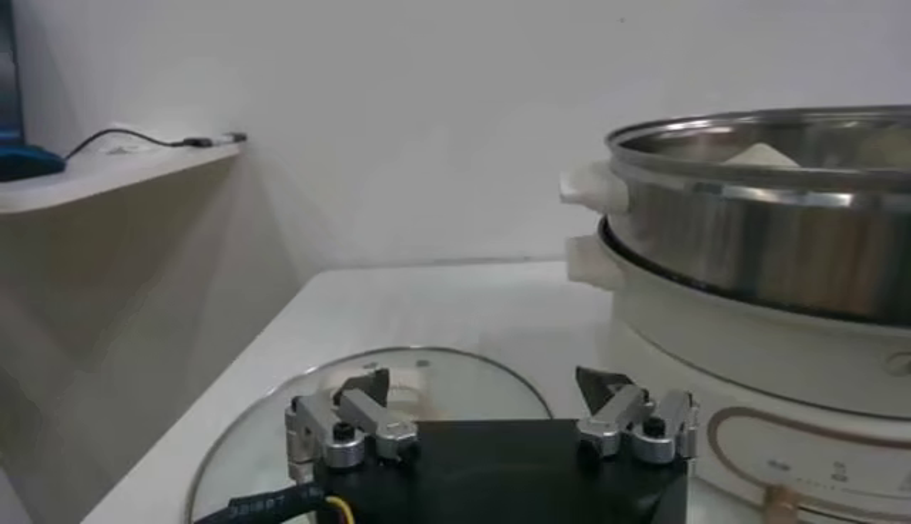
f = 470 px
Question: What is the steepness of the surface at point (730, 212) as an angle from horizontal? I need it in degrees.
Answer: 88°

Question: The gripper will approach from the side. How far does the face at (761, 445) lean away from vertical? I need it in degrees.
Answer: 5°

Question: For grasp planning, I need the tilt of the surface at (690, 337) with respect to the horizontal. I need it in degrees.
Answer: 83°

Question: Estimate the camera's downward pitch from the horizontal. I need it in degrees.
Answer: 21°

